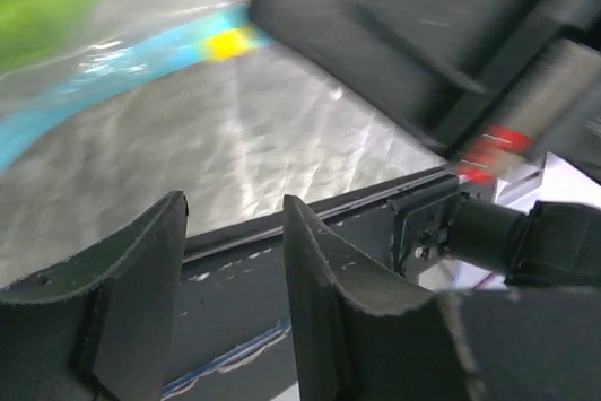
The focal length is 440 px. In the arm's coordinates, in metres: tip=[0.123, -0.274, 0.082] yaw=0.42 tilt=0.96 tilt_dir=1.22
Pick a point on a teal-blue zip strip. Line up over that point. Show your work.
Teal-blue zip strip: at (61, 103)
Where the gripper would land: (124, 159)
Offset right in the image ≈ -0.026 m
Offset up in the image ≈ 0.028 m
Image right, in the arm's axes = (cos(yaw), sin(yaw)) = (cos(0.42), sin(0.42)) = (0.913, 0.408)
Image up, in the arm's axes = (-sin(yaw), cos(yaw)) = (-0.408, 0.913)
Move = offset right · image right + offset up · image up = -0.026 · (0.913, 0.408) + 0.028 · (-0.408, 0.913) = (-0.035, 0.015) m
Goal = tip + move = (0.123, -0.274) + (-0.035, 0.015) = (0.088, -0.259) m
Distance to move = √((-0.035)² + 0.015²) = 0.038 m
Lined up before the move (within 0.02 m)? 0.038 ≥ 0.02, so no
